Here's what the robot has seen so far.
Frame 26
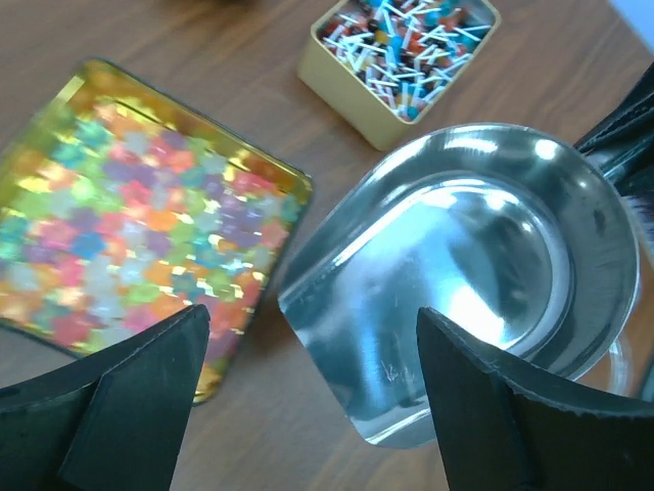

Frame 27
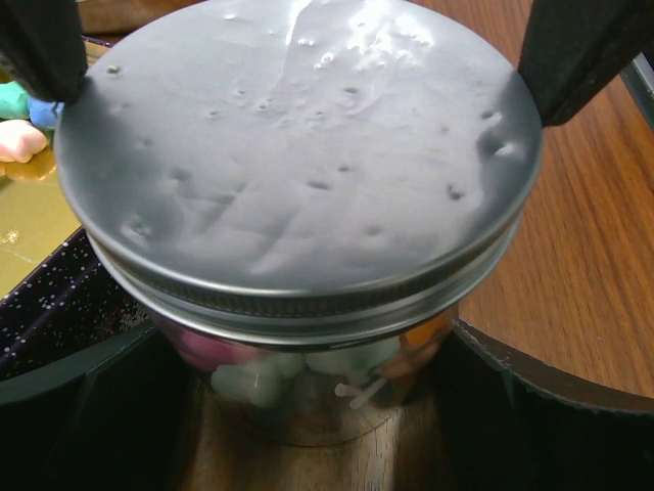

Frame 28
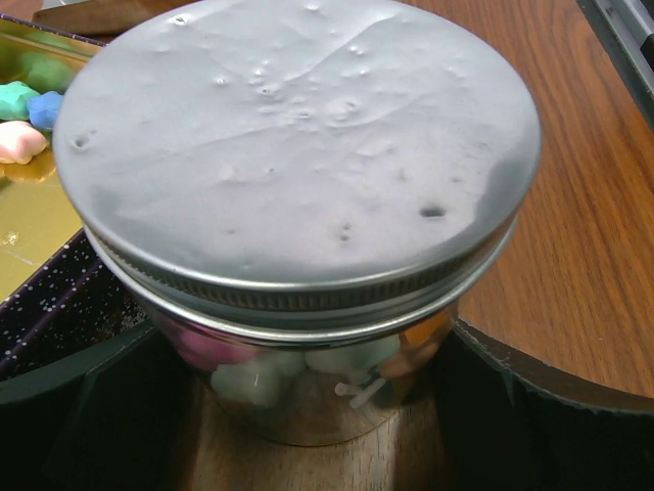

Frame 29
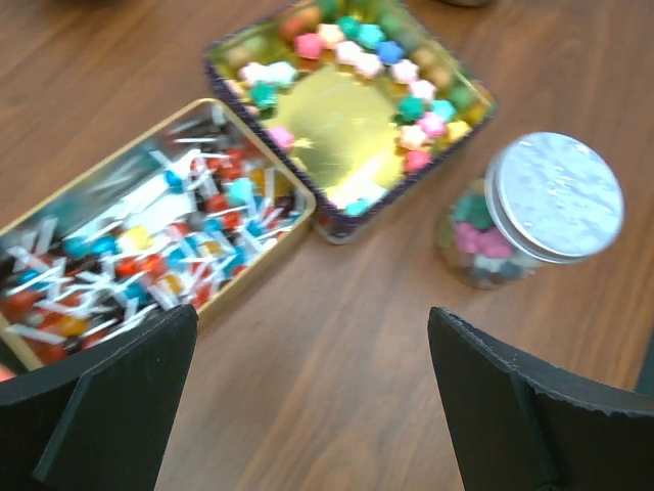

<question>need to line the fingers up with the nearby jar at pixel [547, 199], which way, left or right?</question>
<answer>right</answer>
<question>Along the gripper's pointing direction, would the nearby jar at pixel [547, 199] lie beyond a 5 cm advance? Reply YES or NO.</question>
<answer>YES</answer>
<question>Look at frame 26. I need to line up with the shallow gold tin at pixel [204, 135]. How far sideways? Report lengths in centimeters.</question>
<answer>left: 8.8 cm</answer>
